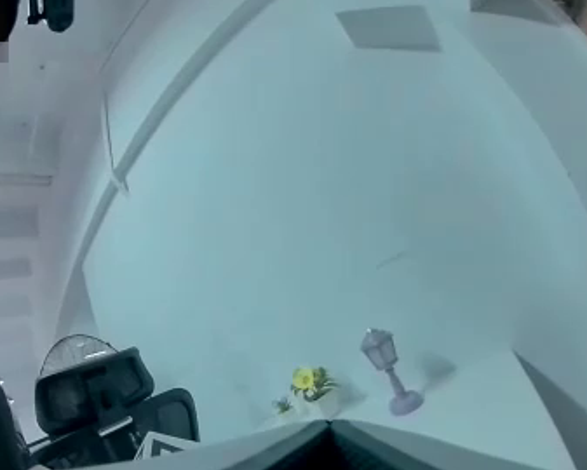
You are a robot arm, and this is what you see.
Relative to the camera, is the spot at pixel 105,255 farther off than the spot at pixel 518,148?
yes

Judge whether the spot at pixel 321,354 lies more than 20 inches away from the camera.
yes

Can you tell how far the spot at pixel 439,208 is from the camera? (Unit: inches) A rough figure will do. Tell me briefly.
21 inches from the camera.

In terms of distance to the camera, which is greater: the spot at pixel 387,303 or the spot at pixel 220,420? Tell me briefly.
The farther one is the spot at pixel 220,420.

